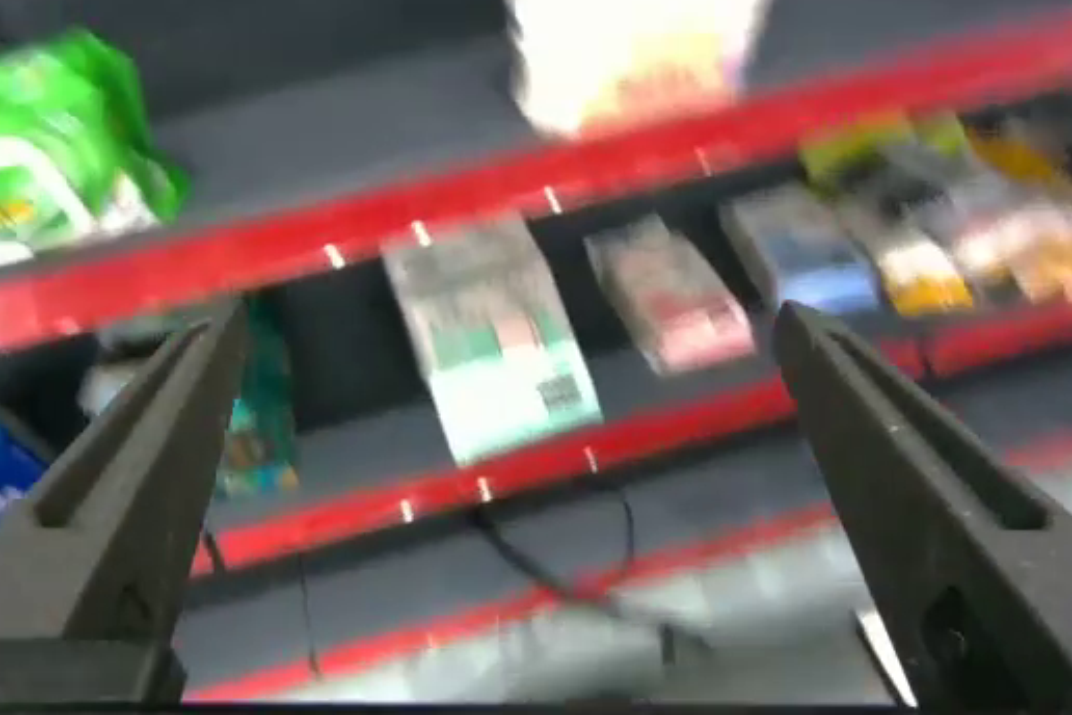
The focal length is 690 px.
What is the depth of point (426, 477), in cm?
74.2
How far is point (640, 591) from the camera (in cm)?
106.3
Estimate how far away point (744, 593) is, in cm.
105.7
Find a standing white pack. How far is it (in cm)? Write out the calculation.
Pixel: (636, 42)
Edge pixels: (514, 53), (751, 53)
Span in the image = 751 − 514 = 237 px
Actual span ≈ 14.5 cm
Distance from the camera = focal length × actual span / span in the image = 690 × 14.5 / 237 = 42.2 cm
